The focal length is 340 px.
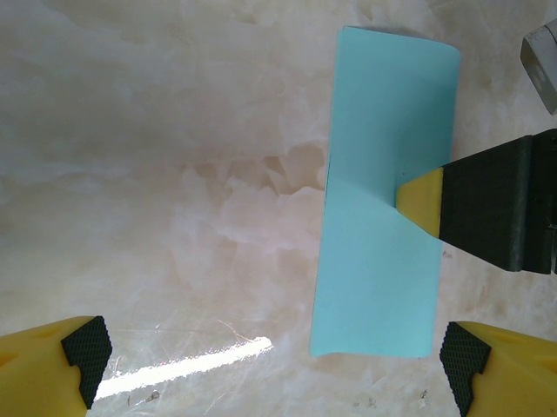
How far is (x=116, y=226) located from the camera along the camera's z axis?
0.447 feet

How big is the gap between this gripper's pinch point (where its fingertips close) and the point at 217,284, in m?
0.074

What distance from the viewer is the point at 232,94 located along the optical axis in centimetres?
16.1

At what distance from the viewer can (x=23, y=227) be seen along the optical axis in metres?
0.120

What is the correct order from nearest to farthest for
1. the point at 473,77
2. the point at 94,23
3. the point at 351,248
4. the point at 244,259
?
the point at 94,23 → the point at 244,259 → the point at 351,248 → the point at 473,77

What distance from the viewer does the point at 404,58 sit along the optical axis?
0.750 feet

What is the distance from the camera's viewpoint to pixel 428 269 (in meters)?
0.258

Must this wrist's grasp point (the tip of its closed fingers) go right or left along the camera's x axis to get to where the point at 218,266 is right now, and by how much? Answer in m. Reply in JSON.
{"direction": "left", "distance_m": 0.027}

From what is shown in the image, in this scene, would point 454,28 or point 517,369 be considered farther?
point 454,28

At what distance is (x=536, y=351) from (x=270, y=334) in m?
0.128

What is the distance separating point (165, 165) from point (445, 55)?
22.8cm

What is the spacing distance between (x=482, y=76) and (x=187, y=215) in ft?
0.913

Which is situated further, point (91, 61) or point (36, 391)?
point (91, 61)

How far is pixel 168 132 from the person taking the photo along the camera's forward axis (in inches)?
5.74

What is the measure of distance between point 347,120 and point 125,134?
12.5 cm

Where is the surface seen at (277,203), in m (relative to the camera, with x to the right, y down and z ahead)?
(0.002, -0.004, 0.179)

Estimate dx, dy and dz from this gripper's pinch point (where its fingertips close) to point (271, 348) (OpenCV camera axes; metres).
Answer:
(-0.001, 0.039, 0.089)

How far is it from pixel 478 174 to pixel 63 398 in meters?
0.175

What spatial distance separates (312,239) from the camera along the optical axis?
0.193 meters

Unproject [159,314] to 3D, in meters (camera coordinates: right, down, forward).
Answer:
(-0.049, 0.045, 0.148)

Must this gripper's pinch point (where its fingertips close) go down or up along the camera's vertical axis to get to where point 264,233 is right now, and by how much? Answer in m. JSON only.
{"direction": "up", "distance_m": 0.023}

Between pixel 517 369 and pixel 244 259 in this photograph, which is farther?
pixel 244 259

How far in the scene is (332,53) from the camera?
19.3 cm

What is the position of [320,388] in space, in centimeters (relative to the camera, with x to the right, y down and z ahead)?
(2.9, 10.6, 20.4)

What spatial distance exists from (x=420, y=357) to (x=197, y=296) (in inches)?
7.64

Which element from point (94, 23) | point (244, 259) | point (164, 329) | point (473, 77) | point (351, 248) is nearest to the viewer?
point (94, 23)

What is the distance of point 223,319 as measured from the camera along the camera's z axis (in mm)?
165
